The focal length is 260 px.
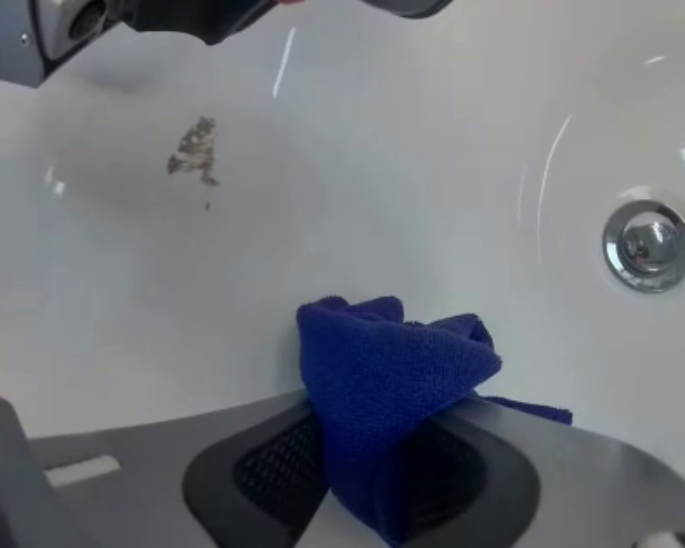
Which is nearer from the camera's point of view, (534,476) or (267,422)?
(534,476)

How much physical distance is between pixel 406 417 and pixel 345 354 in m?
0.028

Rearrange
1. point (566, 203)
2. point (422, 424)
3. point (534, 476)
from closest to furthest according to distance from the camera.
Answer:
point (534, 476)
point (422, 424)
point (566, 203)

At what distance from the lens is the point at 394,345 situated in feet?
0.272

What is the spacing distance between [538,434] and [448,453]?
0.026 m

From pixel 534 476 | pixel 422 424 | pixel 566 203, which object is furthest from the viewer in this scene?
pixel 566 203

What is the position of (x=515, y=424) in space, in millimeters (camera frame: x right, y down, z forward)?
(49, 44, 60)

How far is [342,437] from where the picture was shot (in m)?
0.082

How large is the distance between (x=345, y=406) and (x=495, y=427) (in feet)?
0.153

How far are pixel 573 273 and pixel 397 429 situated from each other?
0.165 meters

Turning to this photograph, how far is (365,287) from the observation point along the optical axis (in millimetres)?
145

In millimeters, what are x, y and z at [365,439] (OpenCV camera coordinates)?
(6, 55, 78)

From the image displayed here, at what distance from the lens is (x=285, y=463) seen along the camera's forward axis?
7.2 cm

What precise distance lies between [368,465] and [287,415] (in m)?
0.032

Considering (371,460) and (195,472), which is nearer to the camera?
(195,472)

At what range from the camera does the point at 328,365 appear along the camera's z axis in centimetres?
8.7

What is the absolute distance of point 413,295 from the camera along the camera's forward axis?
146mm

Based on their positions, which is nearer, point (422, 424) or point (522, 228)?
point (422, 424)

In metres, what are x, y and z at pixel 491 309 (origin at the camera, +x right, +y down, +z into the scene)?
(0.093, 0.023, 0.147)

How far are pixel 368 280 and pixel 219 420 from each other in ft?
0.324

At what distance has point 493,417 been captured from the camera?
0.066m

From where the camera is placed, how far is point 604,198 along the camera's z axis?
137mm

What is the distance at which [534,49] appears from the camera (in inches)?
5.44
